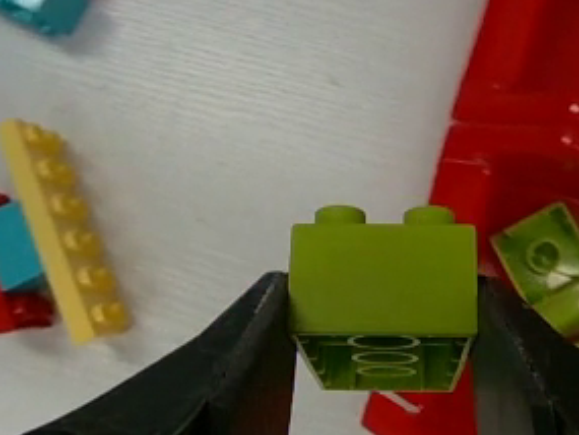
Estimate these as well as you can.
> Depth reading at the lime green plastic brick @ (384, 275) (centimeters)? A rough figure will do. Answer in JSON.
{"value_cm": 13}
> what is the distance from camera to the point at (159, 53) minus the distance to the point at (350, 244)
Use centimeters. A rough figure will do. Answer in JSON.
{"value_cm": 22}
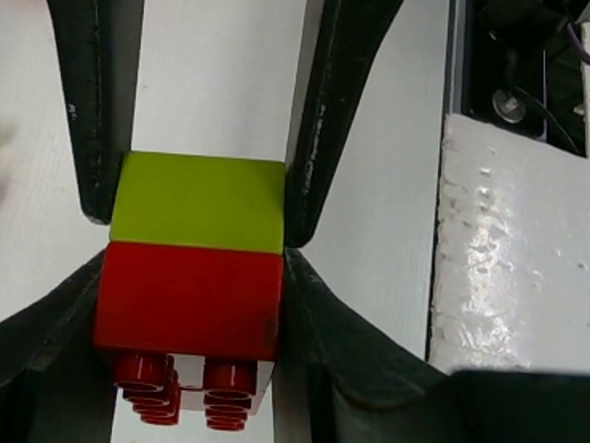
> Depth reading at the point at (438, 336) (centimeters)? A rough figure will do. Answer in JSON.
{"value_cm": 43}
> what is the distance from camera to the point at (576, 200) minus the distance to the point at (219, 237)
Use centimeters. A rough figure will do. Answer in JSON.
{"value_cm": 40}
